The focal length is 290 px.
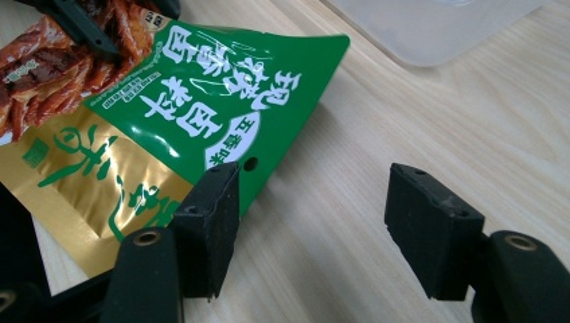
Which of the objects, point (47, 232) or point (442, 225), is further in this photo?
point (47, 232)

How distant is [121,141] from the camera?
155 millimetres

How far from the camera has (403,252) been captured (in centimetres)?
8.9

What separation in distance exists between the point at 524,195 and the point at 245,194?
13.4 cm

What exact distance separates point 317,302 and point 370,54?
0.15 meters

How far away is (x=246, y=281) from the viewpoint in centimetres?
12.9

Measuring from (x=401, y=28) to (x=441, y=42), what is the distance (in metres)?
0.02

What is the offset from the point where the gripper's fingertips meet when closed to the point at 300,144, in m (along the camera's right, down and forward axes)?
(0.000, -0.016, 0.050)

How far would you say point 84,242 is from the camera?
14.2 centimetres

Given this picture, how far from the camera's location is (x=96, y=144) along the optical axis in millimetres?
156

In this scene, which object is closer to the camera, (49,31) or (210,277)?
(210,277)

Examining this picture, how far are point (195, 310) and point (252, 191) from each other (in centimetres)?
5.7

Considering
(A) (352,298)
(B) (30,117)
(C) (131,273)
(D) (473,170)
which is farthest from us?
(B) (30,117)

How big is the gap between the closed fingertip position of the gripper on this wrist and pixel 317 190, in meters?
0.04

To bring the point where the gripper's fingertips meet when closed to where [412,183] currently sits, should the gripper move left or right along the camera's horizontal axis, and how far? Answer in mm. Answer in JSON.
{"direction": "right", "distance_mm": 28}

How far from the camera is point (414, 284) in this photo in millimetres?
124

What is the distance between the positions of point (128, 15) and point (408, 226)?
8.34 inches

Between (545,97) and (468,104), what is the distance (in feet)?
0.14

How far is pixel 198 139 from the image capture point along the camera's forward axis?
15.5cm

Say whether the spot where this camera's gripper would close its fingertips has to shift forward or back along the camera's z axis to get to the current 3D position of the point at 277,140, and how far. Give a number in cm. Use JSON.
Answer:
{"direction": "forward", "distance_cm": 3.5}

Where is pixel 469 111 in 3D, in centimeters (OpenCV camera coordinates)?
(10.5, -2.9, 16.5)

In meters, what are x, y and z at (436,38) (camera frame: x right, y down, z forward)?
(0.080, -0.065, 0.154)

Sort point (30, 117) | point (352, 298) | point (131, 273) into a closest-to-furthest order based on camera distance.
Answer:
point (131, 273) < point (352, 298) < point (30, 117)

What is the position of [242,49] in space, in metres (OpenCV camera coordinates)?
(-0.024, -0.065, 0.169)

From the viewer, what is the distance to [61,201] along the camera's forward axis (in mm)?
152

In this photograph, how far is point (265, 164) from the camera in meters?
0.14
